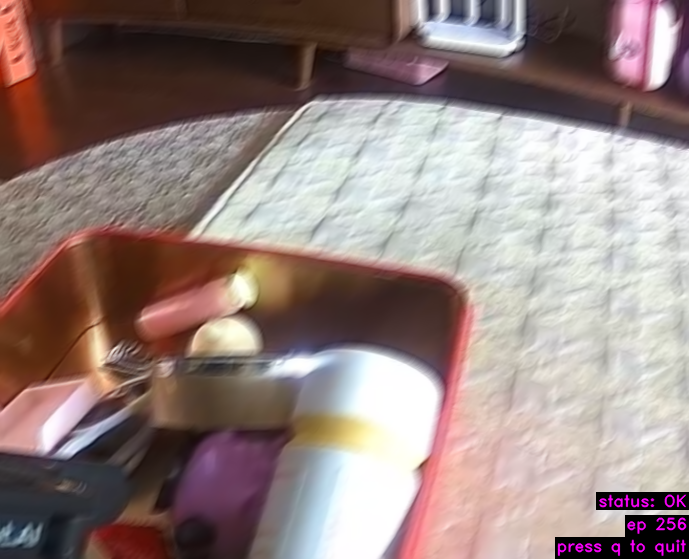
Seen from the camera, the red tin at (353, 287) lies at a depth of 330 millimetres.
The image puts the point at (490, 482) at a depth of 310 millimetres.
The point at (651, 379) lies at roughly 365 millimetres from the camera.
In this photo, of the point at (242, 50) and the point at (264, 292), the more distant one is the point at (242, 50).
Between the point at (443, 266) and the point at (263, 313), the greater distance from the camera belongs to the point at (443, 266).
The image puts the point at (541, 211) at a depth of 491 millimetres.
